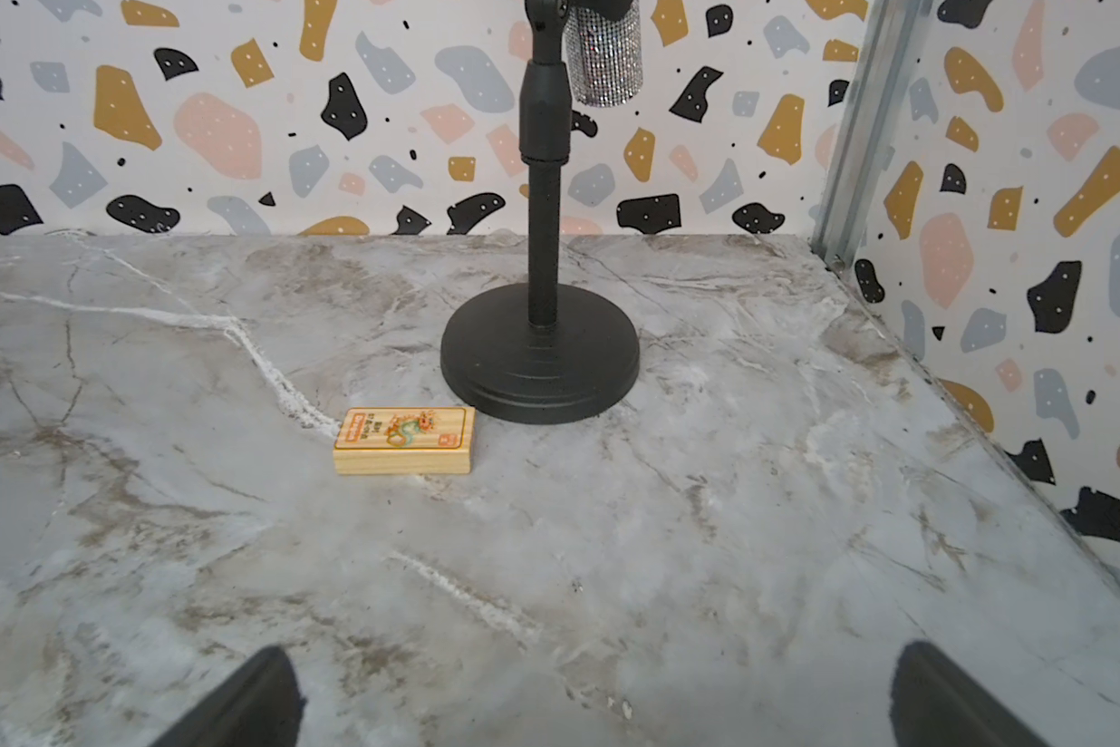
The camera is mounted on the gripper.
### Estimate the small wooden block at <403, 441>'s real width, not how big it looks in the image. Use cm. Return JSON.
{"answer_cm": 2.9}

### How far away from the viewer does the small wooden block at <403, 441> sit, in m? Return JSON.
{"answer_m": 0.274}

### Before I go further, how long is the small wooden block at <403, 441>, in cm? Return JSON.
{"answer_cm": 5.9}

